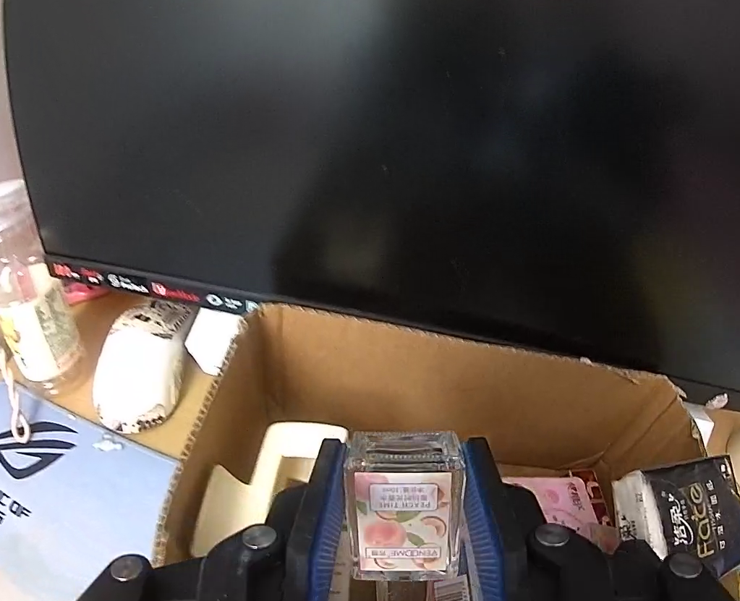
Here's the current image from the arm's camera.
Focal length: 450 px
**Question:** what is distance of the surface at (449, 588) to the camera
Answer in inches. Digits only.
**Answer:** 6.4

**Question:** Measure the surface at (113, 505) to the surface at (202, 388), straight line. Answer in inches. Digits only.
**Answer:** 4.3

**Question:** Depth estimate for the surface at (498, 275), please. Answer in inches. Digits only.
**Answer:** 7.6

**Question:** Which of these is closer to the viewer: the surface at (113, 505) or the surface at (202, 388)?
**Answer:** surface at (113, 505)

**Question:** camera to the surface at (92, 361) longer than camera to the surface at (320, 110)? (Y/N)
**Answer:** Y

